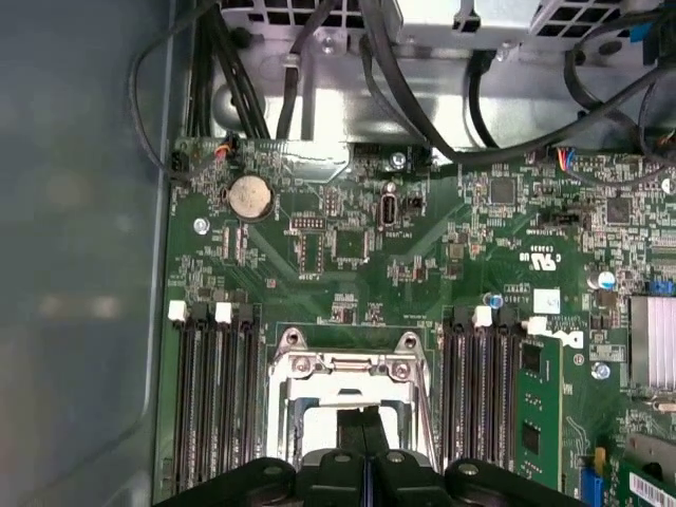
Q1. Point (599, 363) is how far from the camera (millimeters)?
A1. around 199 millimeters

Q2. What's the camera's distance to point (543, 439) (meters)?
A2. around 0.174 meters

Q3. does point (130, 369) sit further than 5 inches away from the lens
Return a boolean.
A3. true

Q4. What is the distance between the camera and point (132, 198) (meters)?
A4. around 0.172 meters

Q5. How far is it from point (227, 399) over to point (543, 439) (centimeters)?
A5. around 13.9 centimeters

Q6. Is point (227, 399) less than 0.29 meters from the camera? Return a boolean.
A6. true

